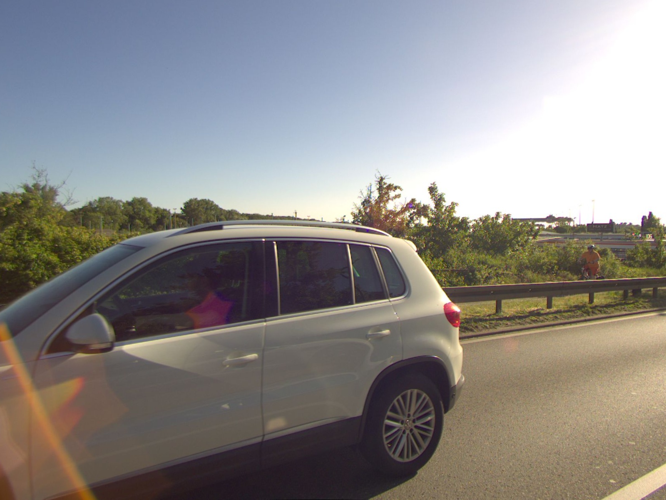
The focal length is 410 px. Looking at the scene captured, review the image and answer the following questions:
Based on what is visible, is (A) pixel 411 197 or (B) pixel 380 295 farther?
(A) pixel 411 197

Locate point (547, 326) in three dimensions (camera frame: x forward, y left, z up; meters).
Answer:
(8.21, -4.23, -1.46)

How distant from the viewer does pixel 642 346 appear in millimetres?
6719

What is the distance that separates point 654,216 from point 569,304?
69.4 feet

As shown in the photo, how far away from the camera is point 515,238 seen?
18887 mm

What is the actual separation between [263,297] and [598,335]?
758 centimetres

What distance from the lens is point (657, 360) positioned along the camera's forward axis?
6.00m

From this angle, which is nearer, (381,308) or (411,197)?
(381,308)

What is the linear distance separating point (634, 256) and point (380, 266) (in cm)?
2993

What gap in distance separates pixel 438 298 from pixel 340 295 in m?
0.71

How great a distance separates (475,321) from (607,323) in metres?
7.40

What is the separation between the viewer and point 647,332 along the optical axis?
801cm

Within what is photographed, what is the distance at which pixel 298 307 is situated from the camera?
105 inches

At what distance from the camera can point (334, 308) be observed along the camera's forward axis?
2.64 m

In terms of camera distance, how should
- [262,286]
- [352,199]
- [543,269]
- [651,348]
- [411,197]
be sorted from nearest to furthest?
[262,286], [651,348], [411,197], [352,199], [543,269]

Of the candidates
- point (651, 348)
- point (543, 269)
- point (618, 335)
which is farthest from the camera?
point (543, 269)

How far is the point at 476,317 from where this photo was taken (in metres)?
3.21

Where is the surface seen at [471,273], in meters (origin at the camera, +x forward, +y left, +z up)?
(3.40, -1.14, -0.18)

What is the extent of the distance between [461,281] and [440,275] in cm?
26

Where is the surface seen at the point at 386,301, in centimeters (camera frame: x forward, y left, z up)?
(277, -36, -33)

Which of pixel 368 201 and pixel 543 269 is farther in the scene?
pixel 543 269

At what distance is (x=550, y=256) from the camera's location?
1836 cm

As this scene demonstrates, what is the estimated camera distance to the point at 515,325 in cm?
350
